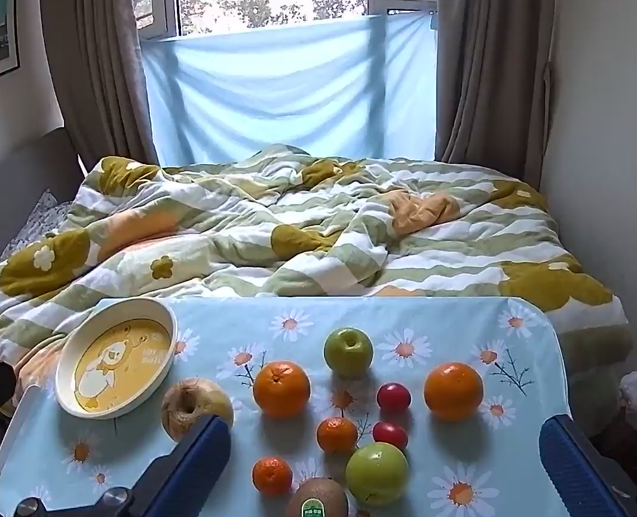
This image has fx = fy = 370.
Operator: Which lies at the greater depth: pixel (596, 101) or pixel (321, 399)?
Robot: pixel (596, 101)
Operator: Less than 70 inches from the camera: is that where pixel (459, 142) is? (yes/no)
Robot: yes
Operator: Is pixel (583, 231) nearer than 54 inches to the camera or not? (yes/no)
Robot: yes
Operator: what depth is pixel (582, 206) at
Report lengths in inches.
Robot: approx. 37.0 inches
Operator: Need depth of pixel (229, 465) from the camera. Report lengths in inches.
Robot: approx. 12.2 inches
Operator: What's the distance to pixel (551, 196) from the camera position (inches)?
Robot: approx. 45.5 inches
